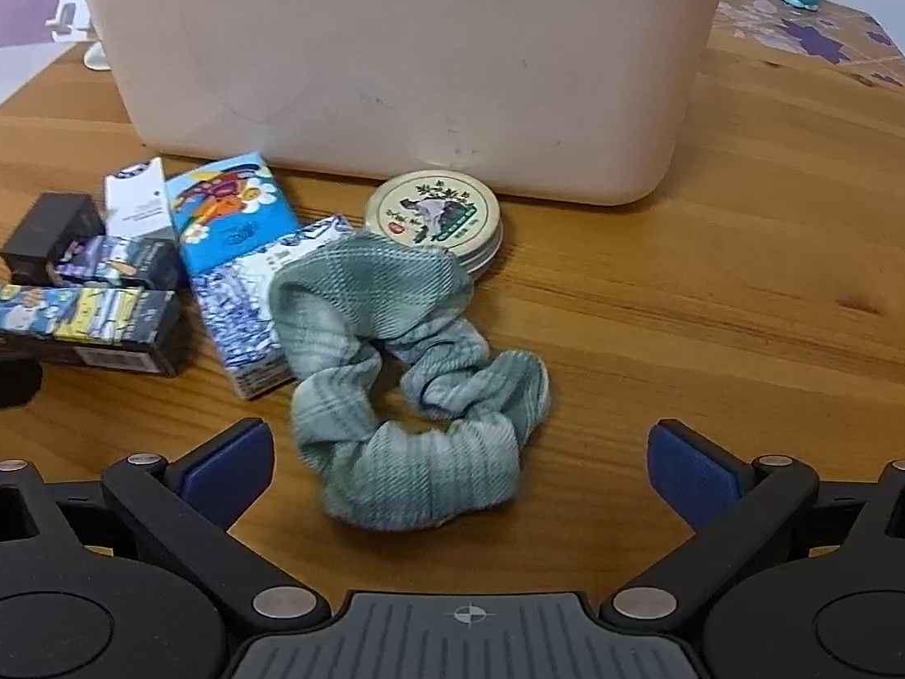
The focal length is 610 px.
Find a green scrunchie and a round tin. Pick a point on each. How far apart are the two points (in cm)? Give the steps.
Green scrunchie: pixel (408, 389), depth ~ 18.4 cm
Round tin: pixel (433, 214), depth ~ 23.0 cm
Gap across the image ~ 5.9 cm
Depth gap = 23.0 - 18.4 = 4.6 cm
Distance = sqrt(gap across the image**2 + depth gap**2) = sqrt(5.9**2 + 4.6**2) = 7.5 cm
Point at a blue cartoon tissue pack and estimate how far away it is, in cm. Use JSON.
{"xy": [231, 209], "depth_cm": 23.0}
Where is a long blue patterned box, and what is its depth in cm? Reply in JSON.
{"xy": [64, 320], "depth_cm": 18.8}
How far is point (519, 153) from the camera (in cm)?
23.8
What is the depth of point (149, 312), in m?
0.192
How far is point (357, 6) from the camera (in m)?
0.195
